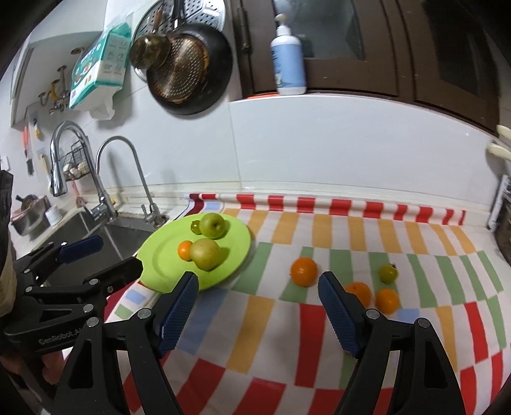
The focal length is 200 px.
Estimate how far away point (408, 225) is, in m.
0.335
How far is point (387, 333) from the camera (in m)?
0.056
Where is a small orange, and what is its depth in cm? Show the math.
Position in the image: (304, 268)
Edges: (301, 286), (306, 257)
Span in pixels = √((306 − 301)² + (286 − 257)²) = 29 px
Actual span ≈ 3.9 cm
Depth = focal length × actual span / span in pixels = 200 × 3.9 / 29 = 26.9 cm
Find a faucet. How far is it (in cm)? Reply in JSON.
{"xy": [155, 218], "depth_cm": 46.8}
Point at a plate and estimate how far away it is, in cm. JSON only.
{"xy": [163, 267], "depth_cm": 31.3}
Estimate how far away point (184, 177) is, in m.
0.500
